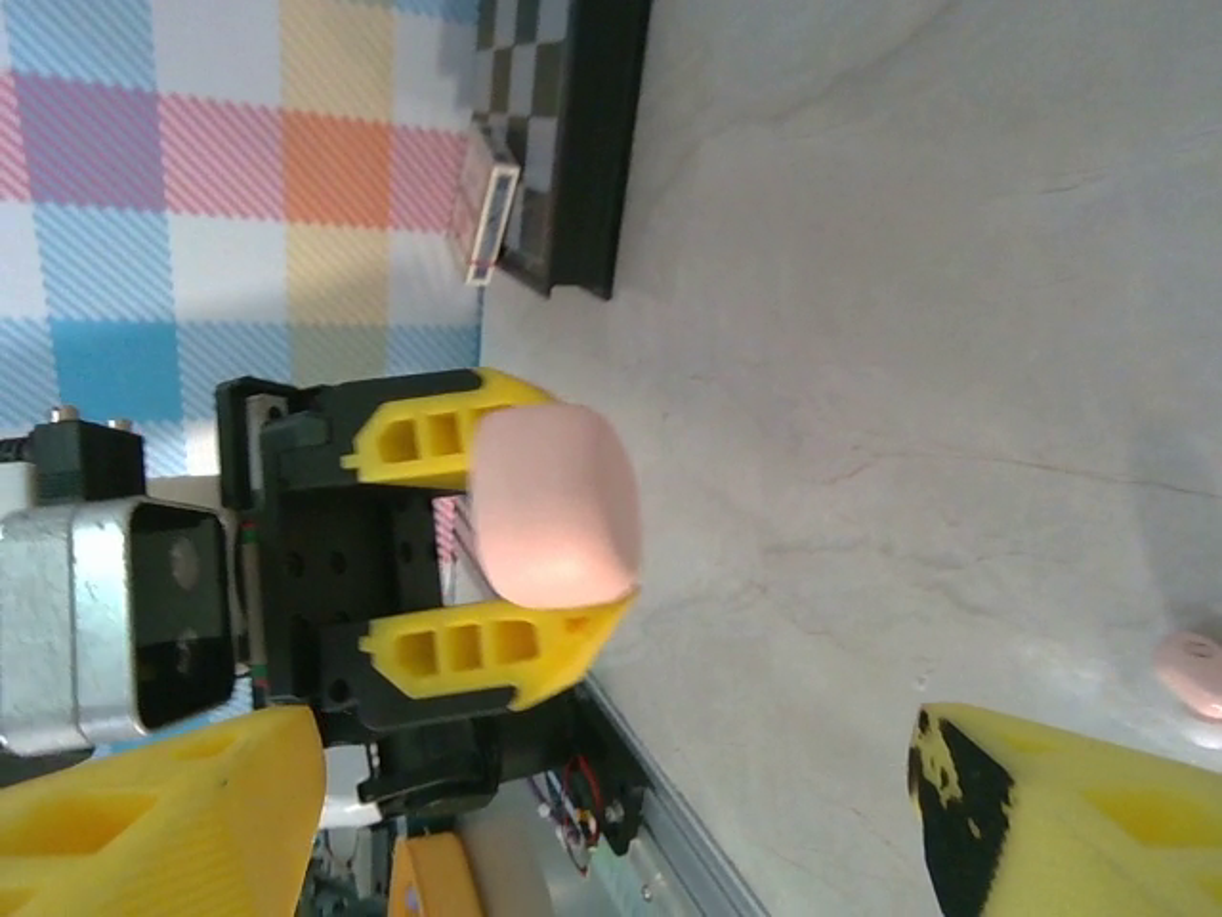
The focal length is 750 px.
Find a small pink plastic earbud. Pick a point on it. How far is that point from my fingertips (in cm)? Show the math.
Where the fingertips would meet: at (614, 744), depth ≈ 9.3 cm
Small pink plastic earbud: at (1186, 658), depth ≈ 18.6 cm
Forward = object depth - fingertip depth = 18.6 - 9.3 = 9.3 cm
Right of the fingertips ≈ 14.5 cm
Down from the fingertips ≈ 1.4 cm
Total distance = sqrt(forward^2 + right^2 + down^2) = sqrt(9.3^2 + 14.5^2 + 1.4^2) = 17.3 cm
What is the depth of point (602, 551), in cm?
15.3
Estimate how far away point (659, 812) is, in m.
0.449
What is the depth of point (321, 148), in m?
0.627
